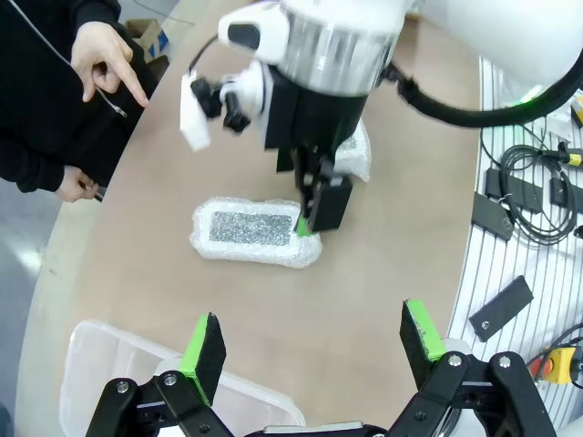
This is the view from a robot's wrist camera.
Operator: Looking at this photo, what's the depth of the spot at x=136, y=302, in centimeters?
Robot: Looks like 47.1 centimeters.
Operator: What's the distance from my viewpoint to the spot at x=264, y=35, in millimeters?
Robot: 202 millimeters from the camera.
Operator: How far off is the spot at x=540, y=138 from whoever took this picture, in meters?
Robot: The camera is 0.632 meters from the spot at x=540, y=138.
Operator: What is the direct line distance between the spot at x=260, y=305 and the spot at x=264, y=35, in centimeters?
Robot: It's about 35.6 centimeters.
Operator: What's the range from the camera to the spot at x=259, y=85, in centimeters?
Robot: Depth: 22.1 centimeters.
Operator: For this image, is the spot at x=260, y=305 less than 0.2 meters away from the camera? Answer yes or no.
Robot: No
